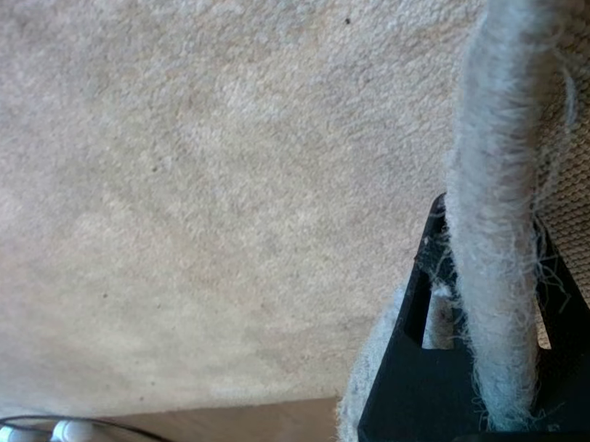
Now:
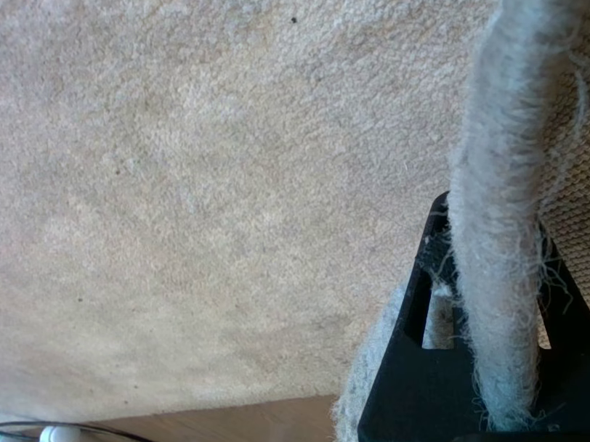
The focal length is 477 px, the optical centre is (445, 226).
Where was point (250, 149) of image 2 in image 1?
[291, 149]
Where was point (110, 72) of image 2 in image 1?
[156, 69]
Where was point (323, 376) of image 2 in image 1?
[344, 377]
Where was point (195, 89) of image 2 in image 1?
[241, 88]
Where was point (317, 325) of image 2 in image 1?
[343, 326]
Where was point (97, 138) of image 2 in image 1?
[137, 135]
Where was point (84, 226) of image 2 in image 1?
[116, 223]
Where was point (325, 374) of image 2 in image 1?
[347, 375]
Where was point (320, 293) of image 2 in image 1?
[349, 294]
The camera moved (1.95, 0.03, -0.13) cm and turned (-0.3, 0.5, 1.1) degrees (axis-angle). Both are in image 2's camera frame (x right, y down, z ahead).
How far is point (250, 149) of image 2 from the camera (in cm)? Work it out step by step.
Same point in image 1: (291, 149)
Lens distortion: small
Without the rotation = (291, 149) rotated by (0.3, -0.5, -1.1) degrees = (285, 149)
Disparity in x = 285 - 250 = 35 px
Pixels from centre = 285 - 445 = -160 px
Depth = (focal length * move right - pixels from centre * move ahead) / disparity = (477 * 1.95 - (-160) * (-0.13)) / 35 = (930.15 - 20.8) / 35 = 909.35 / 35 = 26.0 cm
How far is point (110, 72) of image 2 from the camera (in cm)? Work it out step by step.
Same point in image 1: (156, 69)
Lens distortion: too large to triangulate
Depth ≈ 23.7 cm
